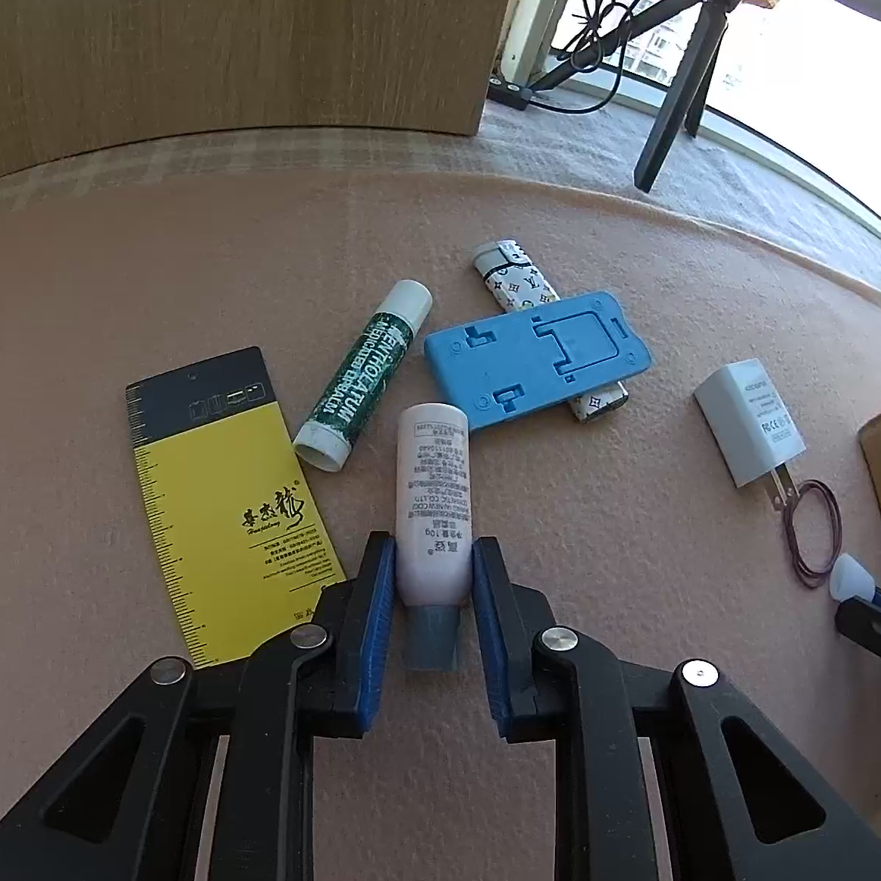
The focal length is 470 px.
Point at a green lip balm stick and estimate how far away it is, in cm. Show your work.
Location: (367, 374)
Edge pixels: (342, 360), (386, 386)
Span in pixels = sqrt((386 - 342)^2 + (386 - 360)^2) = 51 px
True span ≈ 1.5 cm
Distance from the camera = focal length * true span / span in pixels = 470 * 1.5 / 51 = 13.8 cm
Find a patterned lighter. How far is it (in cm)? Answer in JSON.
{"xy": [507, 272], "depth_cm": 17.5}
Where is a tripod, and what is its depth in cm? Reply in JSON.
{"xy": [681, 98], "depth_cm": 21.8}
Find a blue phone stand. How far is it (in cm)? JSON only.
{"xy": [537, 359], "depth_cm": 15.4}
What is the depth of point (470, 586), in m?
0.115
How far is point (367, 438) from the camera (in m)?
0.144
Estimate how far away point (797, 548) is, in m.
0.152
